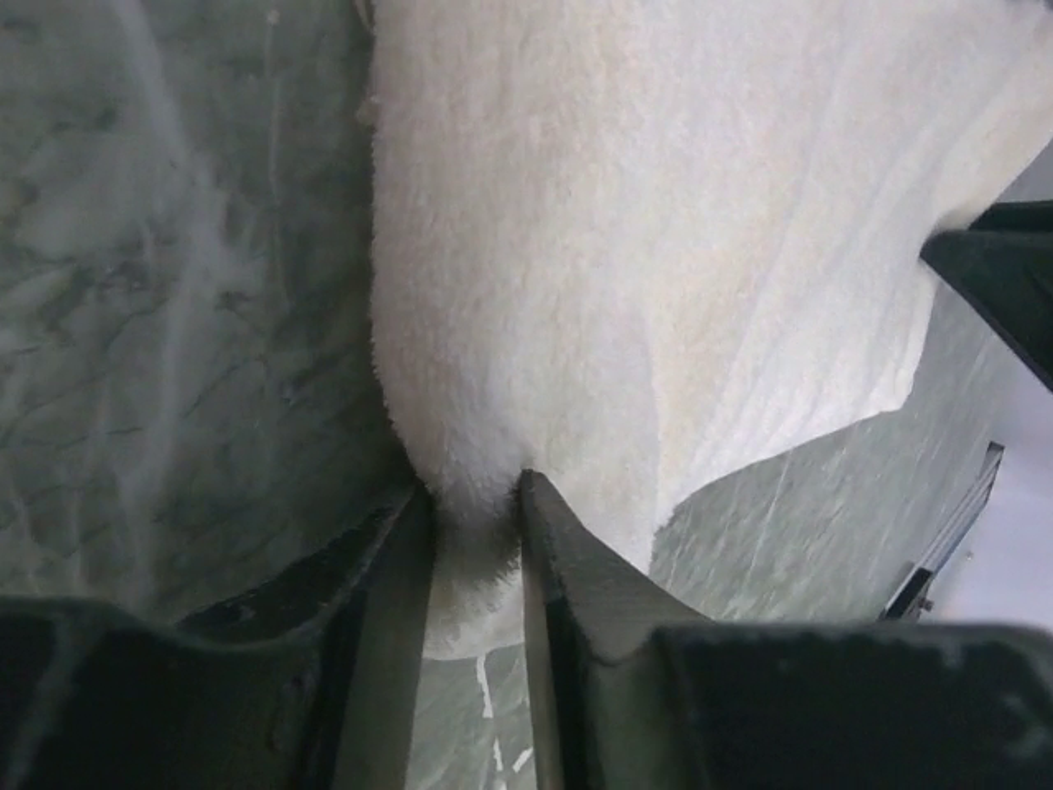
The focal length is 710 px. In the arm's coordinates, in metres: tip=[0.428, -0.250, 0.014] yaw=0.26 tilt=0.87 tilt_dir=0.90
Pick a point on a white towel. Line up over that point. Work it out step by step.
White towel: pixel (673, 168)
Spot straight below the gripper: (475, 482)
Offset right in the picture ~ 0.053 m
Offset up in the picture ~ 0.060 m
Picture right, in the arm's axes = (cos(yaw), sin(yaw)) = (cos(0.26), sin(0.26)) = (0.966, 0.257)
Picture up, in the arm's axes = (-sin(yaw), cos(yaw)) = (-0.257, 0.966)
Move = offset right * picture right + offset up * picture up = 0.053 * (0.966, 0.257) + 0.060 * (-0.257, 0.966) = (0.036, 0.072) m
Goal = tip + move = (0.428, -0.250) + (0.036, 0.072) = (0.464, -0.178) m
Distance to move = sqrt(0.036**2 + 0.072**2) = 0.080 m
Already lined up (within 0.02 m)? 0.080 >= 0.02, so no
